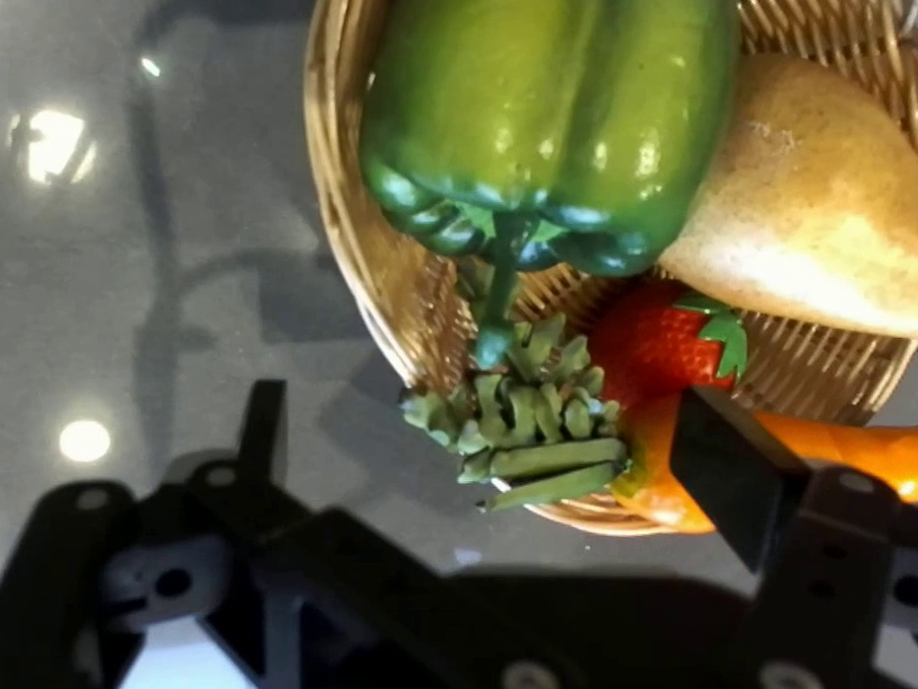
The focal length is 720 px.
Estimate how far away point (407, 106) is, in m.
0.151
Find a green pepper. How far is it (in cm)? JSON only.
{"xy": [550, 96], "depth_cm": 14.3}
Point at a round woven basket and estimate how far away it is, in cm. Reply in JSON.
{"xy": [860, 25], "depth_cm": 19.0}
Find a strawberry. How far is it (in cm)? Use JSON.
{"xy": [668, 345], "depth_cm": 22.5}
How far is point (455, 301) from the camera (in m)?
0.233
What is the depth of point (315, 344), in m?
0.252
